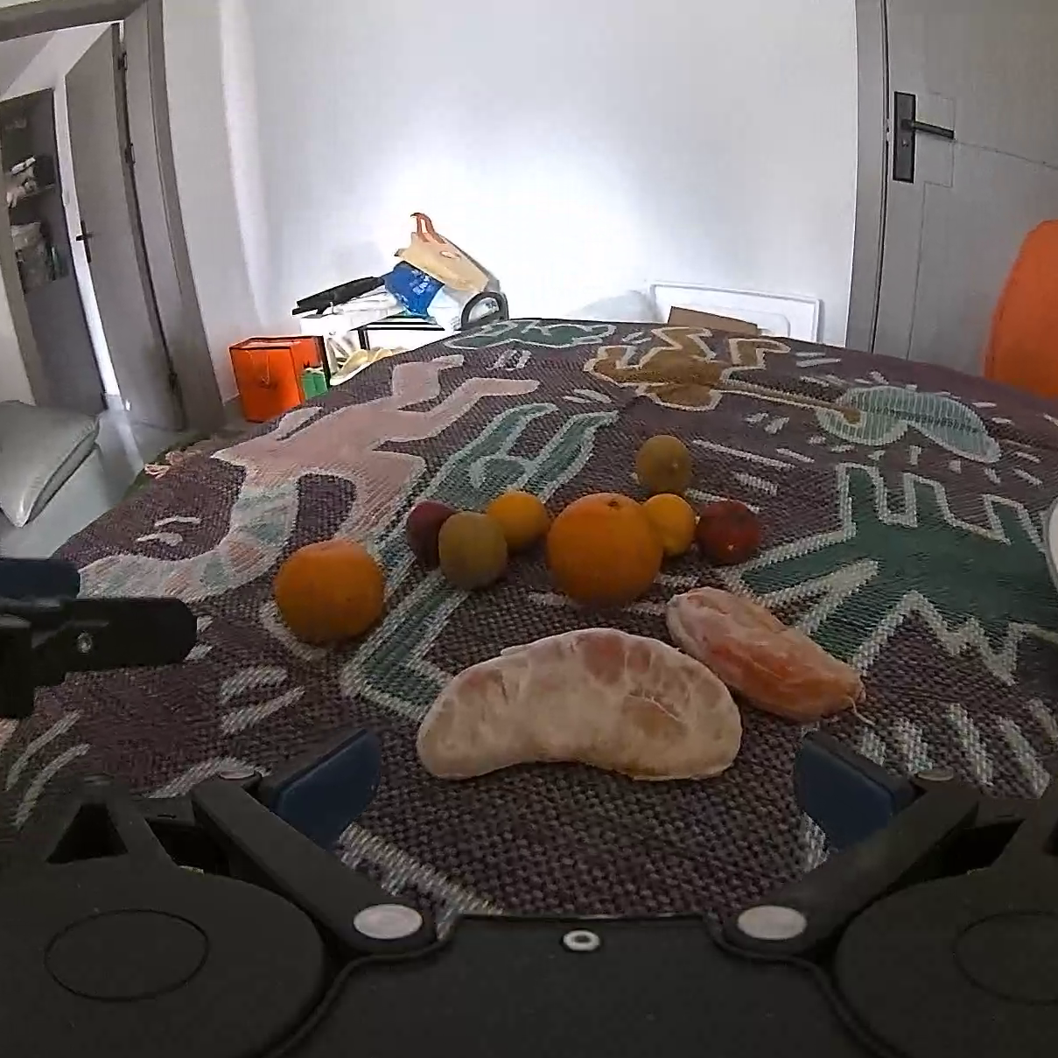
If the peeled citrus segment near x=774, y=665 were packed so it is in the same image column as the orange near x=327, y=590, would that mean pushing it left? Yes.
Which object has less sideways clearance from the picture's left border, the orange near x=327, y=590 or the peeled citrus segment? The orange.
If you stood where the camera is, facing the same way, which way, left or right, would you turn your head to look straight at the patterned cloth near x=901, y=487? Right.
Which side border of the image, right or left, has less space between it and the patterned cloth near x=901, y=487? Right.
